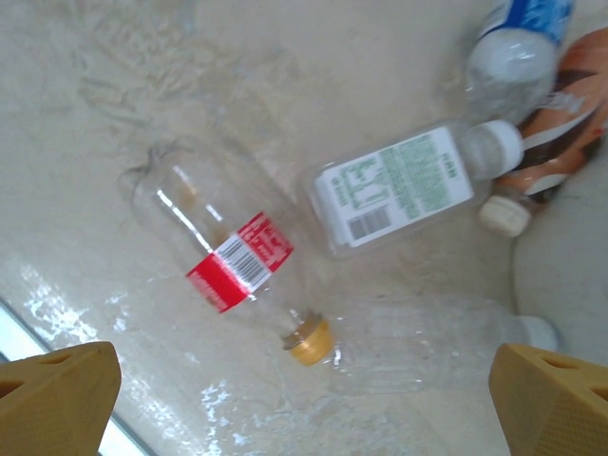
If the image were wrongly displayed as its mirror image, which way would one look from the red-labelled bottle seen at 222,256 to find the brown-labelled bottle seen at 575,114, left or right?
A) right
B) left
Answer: B
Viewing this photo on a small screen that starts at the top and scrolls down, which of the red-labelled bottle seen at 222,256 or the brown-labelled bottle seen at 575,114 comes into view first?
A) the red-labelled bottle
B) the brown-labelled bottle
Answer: B
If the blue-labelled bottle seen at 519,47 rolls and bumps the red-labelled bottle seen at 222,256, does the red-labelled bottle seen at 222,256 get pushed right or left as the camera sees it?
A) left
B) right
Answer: A
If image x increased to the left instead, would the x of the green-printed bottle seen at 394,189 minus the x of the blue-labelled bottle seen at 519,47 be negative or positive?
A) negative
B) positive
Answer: B
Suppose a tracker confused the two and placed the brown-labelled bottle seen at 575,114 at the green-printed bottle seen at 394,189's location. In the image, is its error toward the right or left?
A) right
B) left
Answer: B
